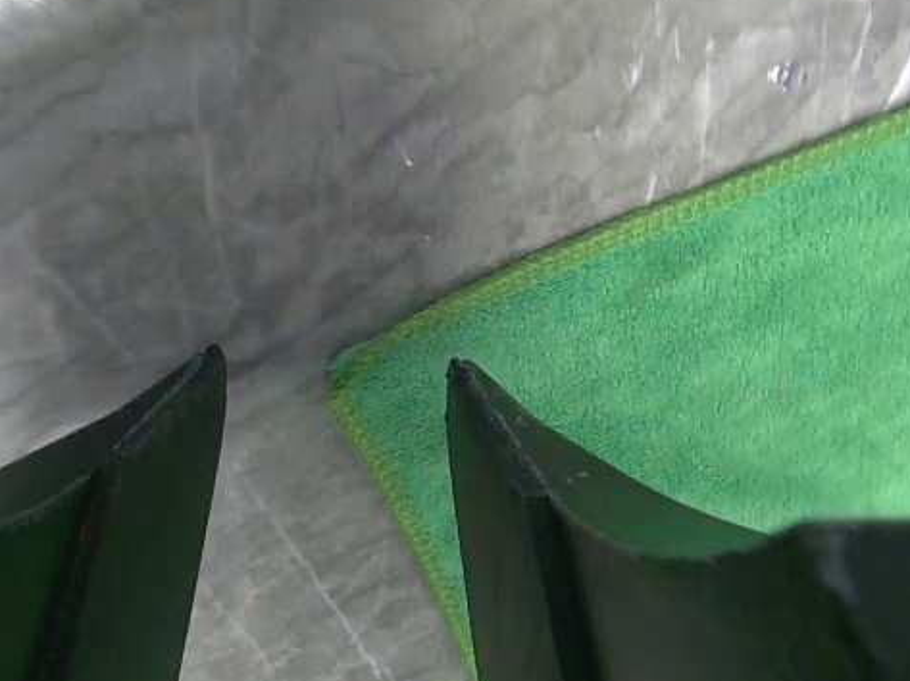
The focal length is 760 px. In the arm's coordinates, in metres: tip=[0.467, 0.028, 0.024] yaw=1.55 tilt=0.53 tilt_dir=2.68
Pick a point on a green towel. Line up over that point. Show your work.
Green towel: at (762, 341)
Going straight down, the gripper lands at: (325, 350)
Error right in the image ~ 0.110 m
Error up in the image ~ -0.010 m
Image right, in the arm's axes = (cos(yaw), sin(yaw)) = (cos(1.55), sin(1.55)) = (0.021, 1.000)
Image up, in the arm's axes = (-sin(yaw), cos(yaw)) = (-1.000, 0.021)
Move = error right * image right + error up * image up = 0.110 * (0.021, 1.000) + (-0.010) * (-1.000, 0.021) = (0.012, 0.110) m
Goal = tip + move = (0.467, 0.028) + (0.012, 0.110) = (0.479, 0.138) m
Length of the move = sqrt(0.012**2 + 0.110**2) = 0.111 m
Lined up already (within 0.02 m)? 0.111 >= 0.02, so no
